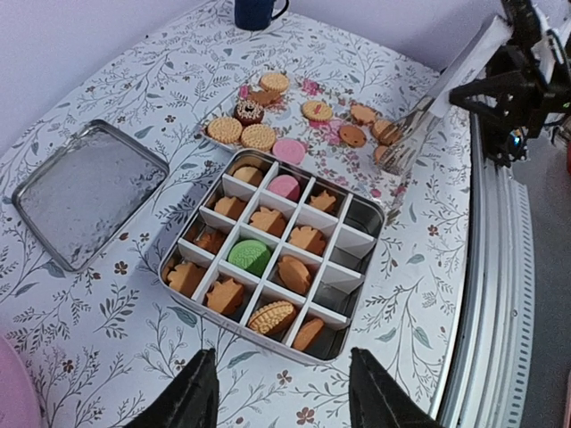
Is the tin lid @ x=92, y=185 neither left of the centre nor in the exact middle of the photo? no
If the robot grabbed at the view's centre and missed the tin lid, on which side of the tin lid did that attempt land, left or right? right
